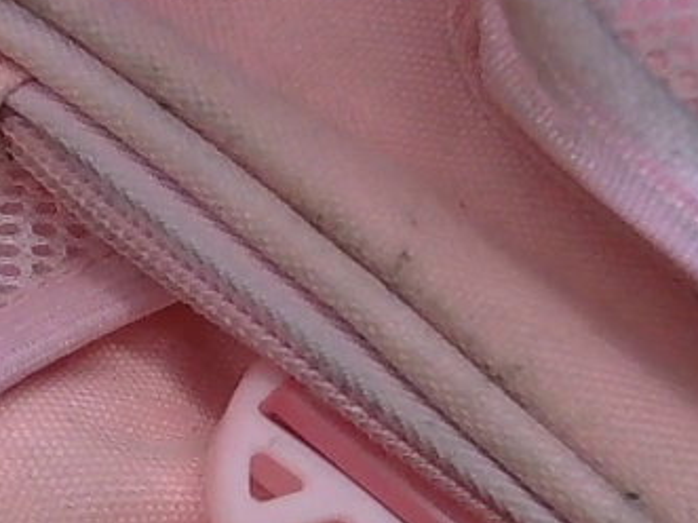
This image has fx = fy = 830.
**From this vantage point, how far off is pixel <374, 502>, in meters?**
0.069 m

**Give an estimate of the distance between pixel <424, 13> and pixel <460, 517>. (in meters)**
0.050 m

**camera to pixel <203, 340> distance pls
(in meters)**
0.081 m

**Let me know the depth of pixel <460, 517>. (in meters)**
0.069 m

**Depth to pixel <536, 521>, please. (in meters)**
0.067 m

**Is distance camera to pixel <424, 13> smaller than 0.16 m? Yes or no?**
Yes

